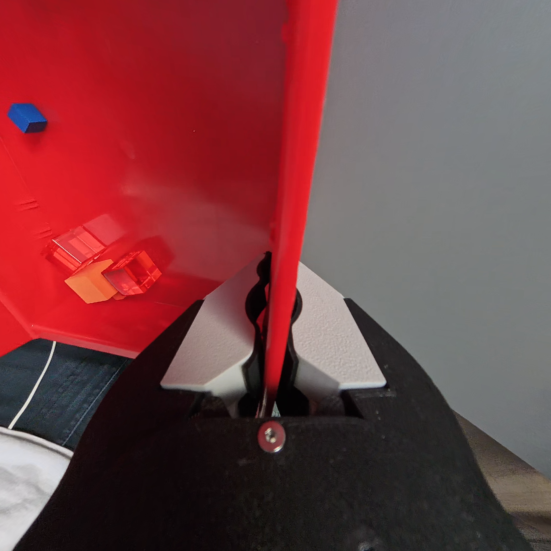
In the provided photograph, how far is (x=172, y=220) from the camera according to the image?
171 mm

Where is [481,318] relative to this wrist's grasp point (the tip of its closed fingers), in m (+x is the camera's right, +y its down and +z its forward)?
(0.148, 0.044, 0.011)

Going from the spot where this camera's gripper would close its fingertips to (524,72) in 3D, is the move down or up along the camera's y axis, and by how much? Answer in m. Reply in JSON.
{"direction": "up", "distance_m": 0.067}

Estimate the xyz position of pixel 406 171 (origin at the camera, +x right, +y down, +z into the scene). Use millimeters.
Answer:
(68, -54, 120)

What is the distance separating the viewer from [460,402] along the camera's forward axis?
0.739 ft

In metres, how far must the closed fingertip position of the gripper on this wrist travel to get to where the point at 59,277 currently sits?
0.187

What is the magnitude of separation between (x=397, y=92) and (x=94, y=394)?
16.08 inches

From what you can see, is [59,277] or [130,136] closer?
[130,136]

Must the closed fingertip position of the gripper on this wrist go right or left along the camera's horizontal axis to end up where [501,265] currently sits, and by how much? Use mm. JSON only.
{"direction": "right", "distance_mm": 137}

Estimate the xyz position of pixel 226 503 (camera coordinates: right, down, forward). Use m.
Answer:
(-0.009, 0.041, 0.041)

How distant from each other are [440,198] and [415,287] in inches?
2.43

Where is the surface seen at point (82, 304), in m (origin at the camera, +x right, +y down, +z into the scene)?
(-0.171, 0.026, 0.205)

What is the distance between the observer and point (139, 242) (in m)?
0.186

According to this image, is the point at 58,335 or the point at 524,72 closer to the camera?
the point at 524,72

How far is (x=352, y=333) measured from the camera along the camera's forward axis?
0.262ft

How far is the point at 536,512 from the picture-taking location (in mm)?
2205

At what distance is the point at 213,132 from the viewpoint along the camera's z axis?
0.432ft

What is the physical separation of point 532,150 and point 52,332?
0.323 m

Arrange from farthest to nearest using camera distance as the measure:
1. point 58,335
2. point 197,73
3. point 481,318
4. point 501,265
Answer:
1. point 58,335
2. point 481,318
3. point 501,265
4. point 197,73

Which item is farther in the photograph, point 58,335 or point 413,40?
point 58,335

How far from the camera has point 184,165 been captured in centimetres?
14.6

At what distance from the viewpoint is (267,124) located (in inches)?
4.87

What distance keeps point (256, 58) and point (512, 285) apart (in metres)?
0.194

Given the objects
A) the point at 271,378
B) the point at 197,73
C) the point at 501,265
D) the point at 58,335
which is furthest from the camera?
the point at 58,335

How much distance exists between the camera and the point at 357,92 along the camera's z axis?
0.106 m

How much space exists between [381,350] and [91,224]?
0.708ft
